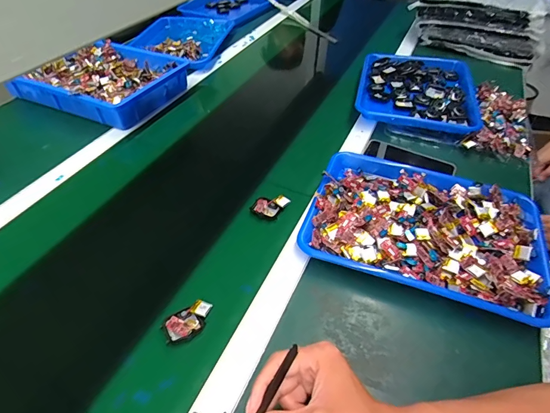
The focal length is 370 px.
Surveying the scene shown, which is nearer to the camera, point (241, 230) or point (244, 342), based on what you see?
point (244, 342)

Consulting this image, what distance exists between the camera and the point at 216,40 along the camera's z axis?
106.8cm

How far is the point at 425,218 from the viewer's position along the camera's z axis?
0.538 m

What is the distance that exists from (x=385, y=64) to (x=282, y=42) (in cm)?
95.5

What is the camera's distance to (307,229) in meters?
0.529

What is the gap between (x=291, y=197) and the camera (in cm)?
59.6

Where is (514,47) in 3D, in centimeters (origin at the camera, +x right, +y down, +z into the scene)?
(64.2, -42.6, 98.7)

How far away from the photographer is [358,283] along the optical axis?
0.480m

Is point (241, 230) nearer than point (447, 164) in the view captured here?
Yes

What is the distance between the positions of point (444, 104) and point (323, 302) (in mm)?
539

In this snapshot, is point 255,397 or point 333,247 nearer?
point 255,397

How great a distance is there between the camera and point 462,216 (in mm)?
557

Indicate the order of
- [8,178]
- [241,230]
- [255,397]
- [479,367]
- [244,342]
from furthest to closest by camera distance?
[8,178], [241,230], [244,342], [479,367], [255,397]

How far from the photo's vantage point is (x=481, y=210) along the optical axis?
1.837 feet

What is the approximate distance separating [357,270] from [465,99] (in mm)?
520

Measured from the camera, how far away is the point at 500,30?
0.971 metres

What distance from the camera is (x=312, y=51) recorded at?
5.594 feet

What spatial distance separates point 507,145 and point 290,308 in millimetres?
548

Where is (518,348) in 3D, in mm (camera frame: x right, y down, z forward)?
(282, 165, 428)

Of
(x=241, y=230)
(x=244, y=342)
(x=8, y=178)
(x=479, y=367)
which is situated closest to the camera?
(x=479, y=367)

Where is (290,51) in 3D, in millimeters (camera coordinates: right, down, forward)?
(73, -741, 1763)

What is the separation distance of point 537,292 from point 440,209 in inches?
6.63

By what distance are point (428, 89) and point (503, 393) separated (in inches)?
26.52
